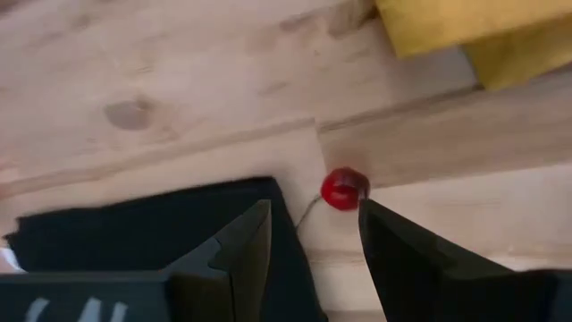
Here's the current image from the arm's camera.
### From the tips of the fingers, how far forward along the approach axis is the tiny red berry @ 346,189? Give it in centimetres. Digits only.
2.6

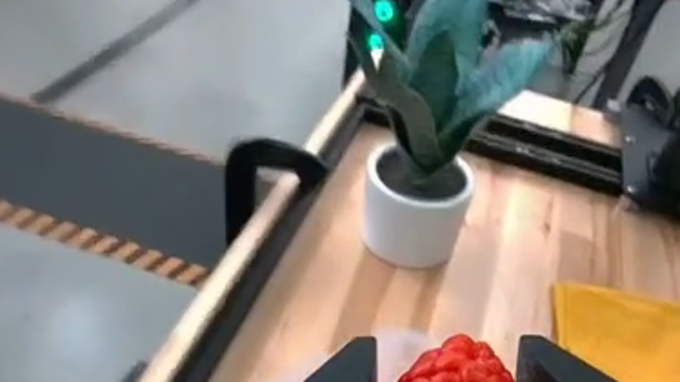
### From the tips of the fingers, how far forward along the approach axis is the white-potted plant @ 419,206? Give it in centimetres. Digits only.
38.8

